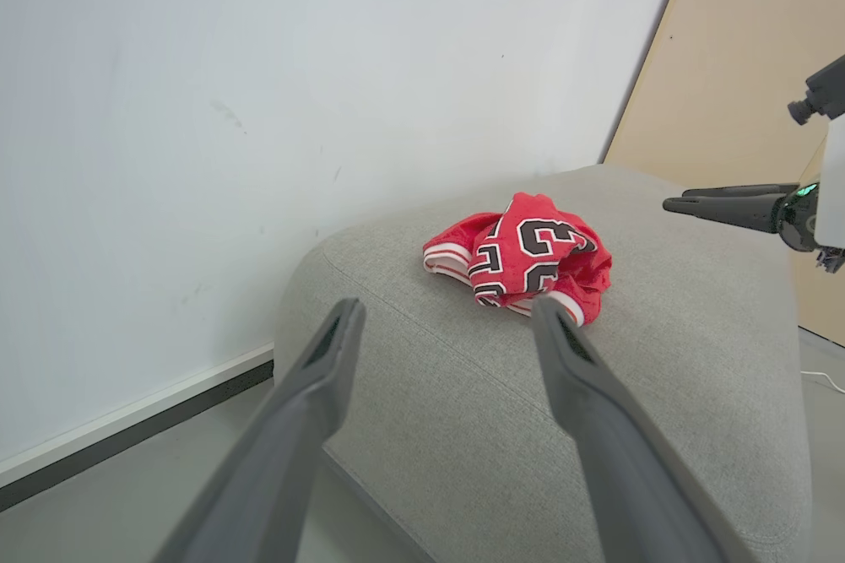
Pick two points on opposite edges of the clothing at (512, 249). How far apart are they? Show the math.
Actual span ≈ 18.0 cm
Opposite edges: (443, 233), (609, 272)
Span in pixels = √((609 - 443)² + (272 - 233)²) = 171 px
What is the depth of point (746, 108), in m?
1.197
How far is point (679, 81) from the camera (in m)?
1.281
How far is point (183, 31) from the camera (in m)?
0.392
